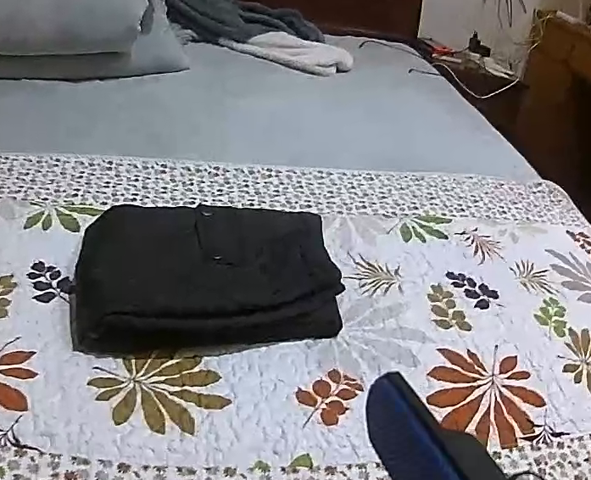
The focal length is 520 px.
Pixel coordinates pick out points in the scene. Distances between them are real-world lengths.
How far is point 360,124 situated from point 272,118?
0.22 m

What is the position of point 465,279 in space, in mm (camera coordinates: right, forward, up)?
(269, 787, -60)

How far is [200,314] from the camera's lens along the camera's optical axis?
0.58 m

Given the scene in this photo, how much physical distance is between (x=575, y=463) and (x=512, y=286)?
0.33 meters

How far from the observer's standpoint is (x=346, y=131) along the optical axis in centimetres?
120.6

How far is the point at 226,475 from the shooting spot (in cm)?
45.9

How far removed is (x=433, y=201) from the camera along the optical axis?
0.98 meters

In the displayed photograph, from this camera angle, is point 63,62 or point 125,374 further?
point 63,62

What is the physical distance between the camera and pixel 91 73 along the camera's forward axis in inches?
49.44

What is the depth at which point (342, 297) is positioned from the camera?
71.0cm

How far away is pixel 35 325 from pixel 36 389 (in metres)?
0.10

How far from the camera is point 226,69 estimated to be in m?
1.44

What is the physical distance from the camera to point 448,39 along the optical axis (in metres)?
2.23

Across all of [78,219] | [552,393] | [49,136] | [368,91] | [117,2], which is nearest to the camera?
[552,393]

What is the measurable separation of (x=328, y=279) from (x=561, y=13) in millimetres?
2269

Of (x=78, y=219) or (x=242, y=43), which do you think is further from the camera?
(x=242, y=43)

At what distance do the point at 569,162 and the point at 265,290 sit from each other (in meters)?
2.19

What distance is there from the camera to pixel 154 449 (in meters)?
0.46

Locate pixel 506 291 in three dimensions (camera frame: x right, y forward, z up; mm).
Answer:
(342, 781, -78)

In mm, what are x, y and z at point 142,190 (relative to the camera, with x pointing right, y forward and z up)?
(-256, 849, 85)

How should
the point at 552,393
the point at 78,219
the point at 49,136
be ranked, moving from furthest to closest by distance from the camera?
the point at 49,136, the point at 78,219, the point at 552,393

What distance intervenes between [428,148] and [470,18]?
1.42 m

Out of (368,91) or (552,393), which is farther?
(368,91)
